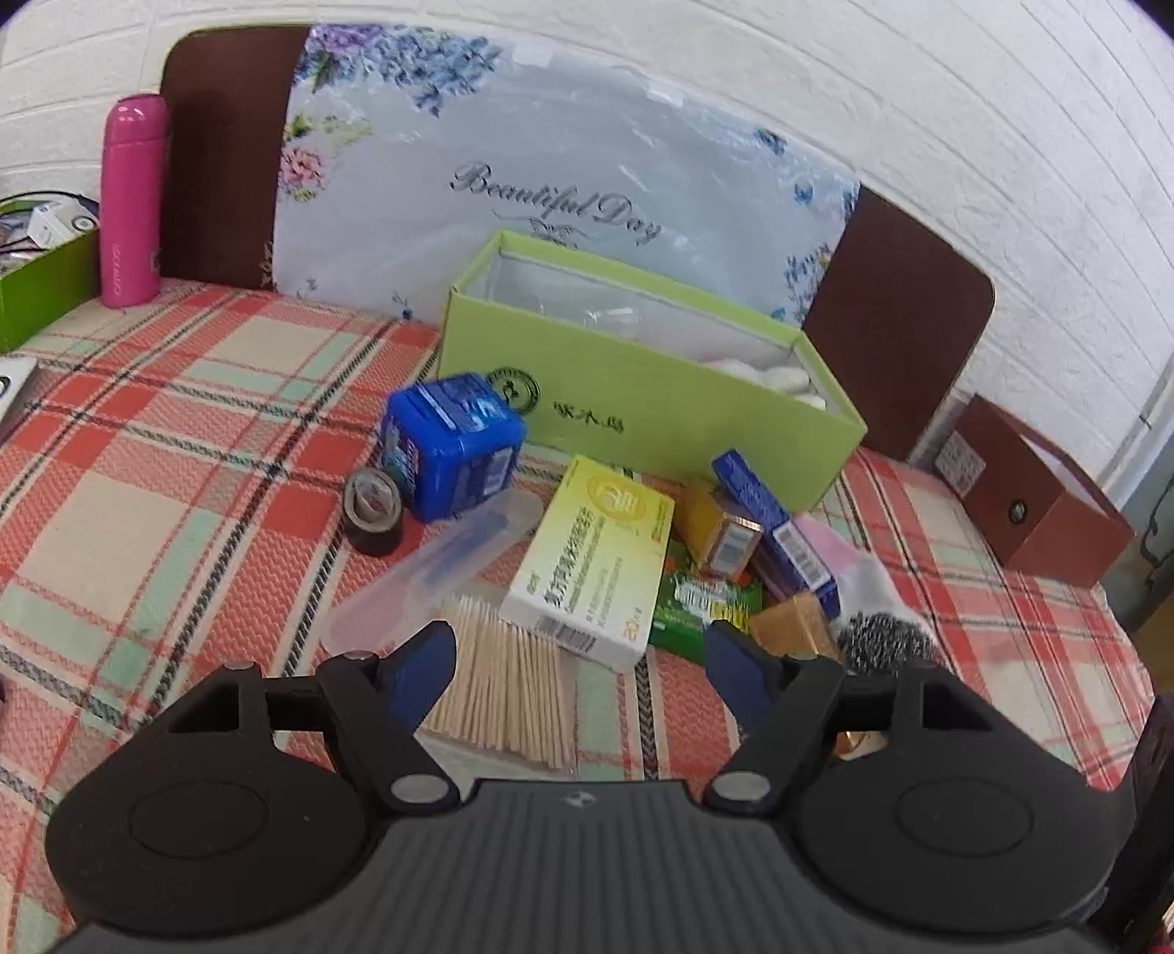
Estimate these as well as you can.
Relative to the tape roll seen at 373,505, is the green cardboard box seen at 593,346 on the left or the right in the image? -> Right
Along the horizontal axis of the image, is the tape roll seen at 373,505 left or right of the green packet seen at 690,601? -> Left
Getting the green packet seen at 690,601 to the blue cube box seen at 454,439 means moving it which way on screen, right or left? -> Left
Should the green cardboard box seen at 593,346 go down or up in the frame in order to reach the tape roll seen at 373,505? -> Down
